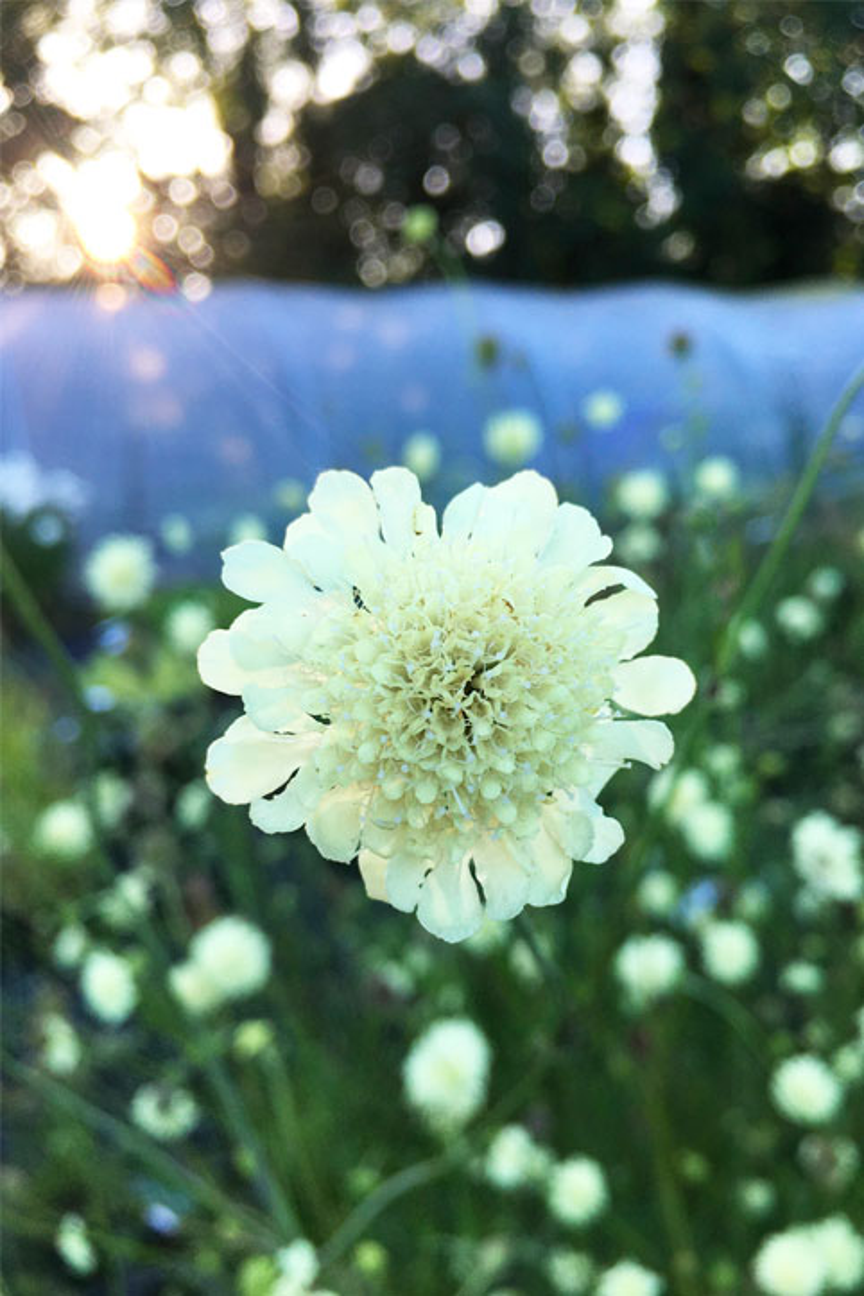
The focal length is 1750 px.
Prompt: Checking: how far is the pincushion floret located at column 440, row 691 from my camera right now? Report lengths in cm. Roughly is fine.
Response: 19

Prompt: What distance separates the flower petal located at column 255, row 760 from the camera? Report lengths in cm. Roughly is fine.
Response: 19

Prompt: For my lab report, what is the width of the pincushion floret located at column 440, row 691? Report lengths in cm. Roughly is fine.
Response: 5

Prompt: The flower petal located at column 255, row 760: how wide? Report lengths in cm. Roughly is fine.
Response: 1

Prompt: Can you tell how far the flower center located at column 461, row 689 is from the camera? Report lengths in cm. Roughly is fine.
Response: 19

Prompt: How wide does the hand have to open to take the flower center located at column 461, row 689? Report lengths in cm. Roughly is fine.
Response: 3

